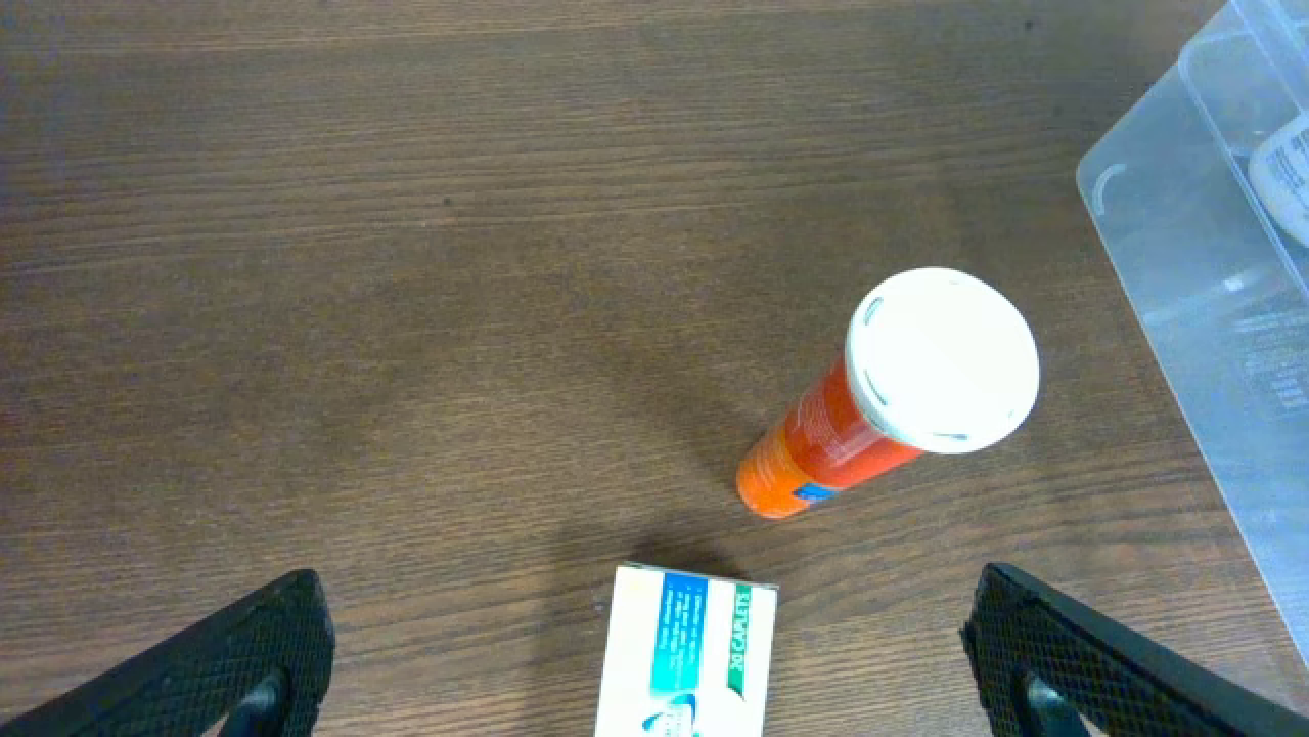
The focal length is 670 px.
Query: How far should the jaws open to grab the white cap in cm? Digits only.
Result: 3.4
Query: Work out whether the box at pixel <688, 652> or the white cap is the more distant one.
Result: box
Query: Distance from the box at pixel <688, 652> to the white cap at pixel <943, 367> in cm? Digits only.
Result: 12.5
